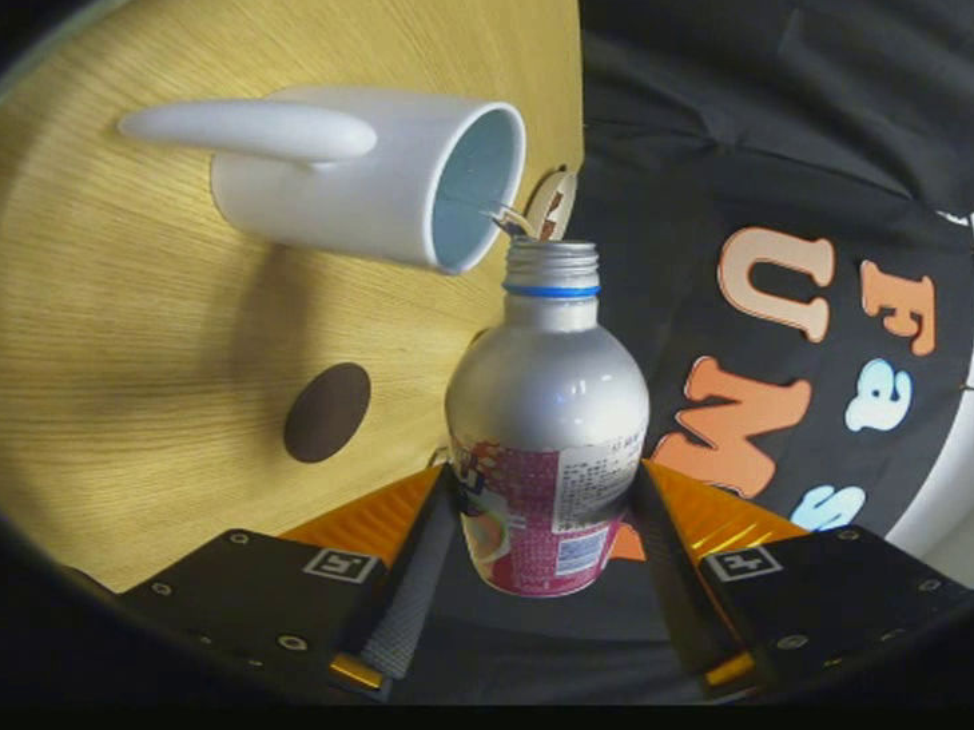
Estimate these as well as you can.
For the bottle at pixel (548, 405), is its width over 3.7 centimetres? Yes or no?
yes
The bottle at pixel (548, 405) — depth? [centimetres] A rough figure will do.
11
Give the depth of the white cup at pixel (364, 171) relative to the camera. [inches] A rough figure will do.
4
